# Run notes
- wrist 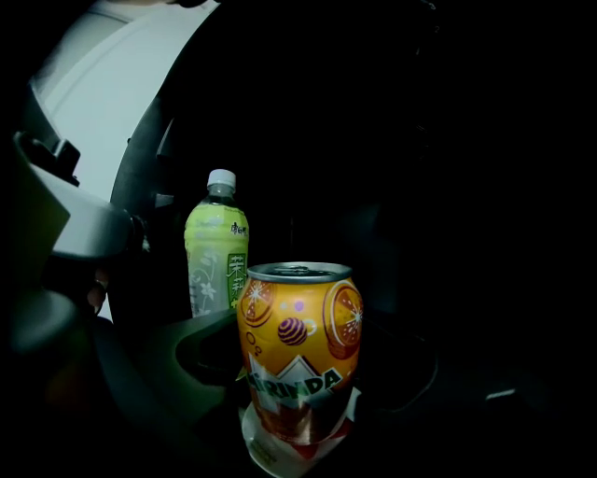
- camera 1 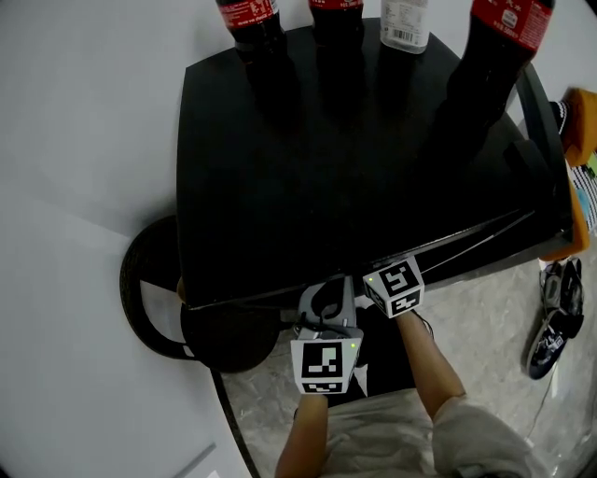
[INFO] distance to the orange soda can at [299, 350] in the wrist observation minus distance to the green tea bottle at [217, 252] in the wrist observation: -5.2 centimetres
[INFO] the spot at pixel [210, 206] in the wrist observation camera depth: 10.8 centimetres
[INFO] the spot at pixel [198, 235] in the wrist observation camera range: 9.9 centimetres
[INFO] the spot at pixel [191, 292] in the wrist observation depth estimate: 10.1 centimetres
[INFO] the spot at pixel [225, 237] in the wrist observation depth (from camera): 10.8 centimetres
